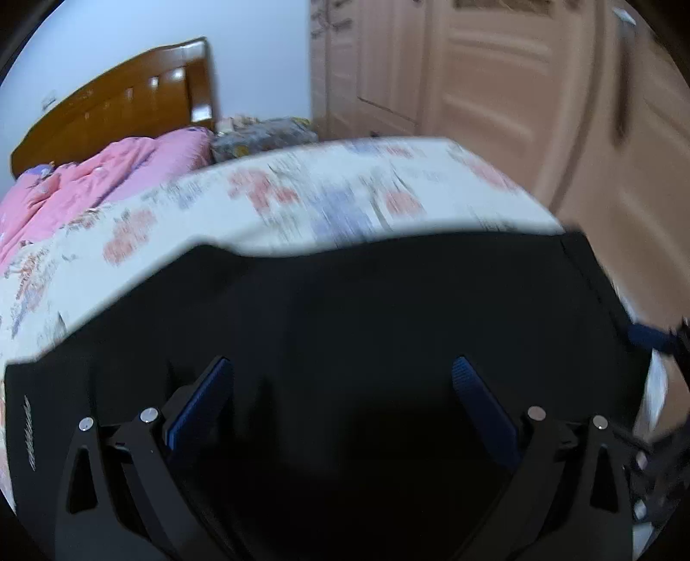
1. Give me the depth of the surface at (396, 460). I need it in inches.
4.2 inches.
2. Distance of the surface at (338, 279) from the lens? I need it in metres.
0.177 metres.
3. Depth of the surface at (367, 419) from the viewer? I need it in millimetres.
124 millimetres.
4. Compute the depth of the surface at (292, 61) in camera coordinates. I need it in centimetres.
116.2 centimetres.
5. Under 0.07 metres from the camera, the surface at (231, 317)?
No.
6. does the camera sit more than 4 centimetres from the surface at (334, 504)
Yes.
